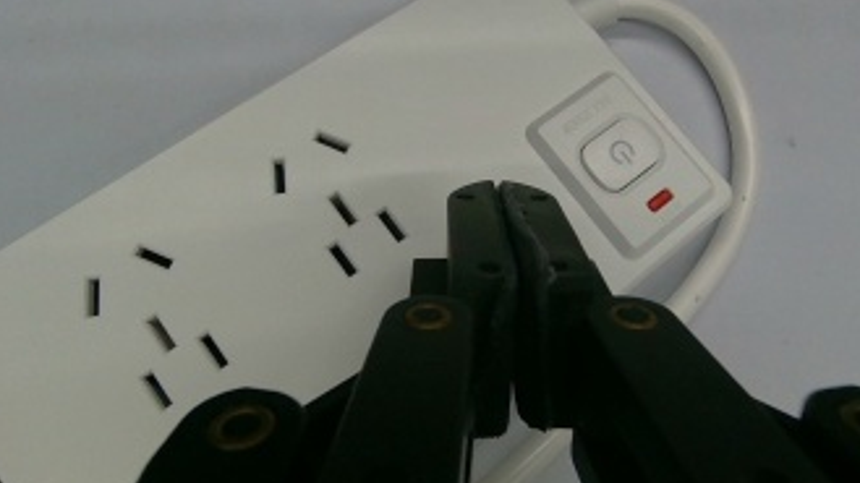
Q1. Pretend the robot grabs the small red light and brings it to the power strip. Does the gripper carry it left or right in the frame?
A1. left

Q2. Locate the white switch button first; is the power strip on its left or right side in the image?
A2. left

Q3. To place the small red light at the power strip, would a person move it down or up in the picture?
A3. down

Q4. Hey, in this wrist-cam shot, is the white switch button down or up from the power strip?
A4. up

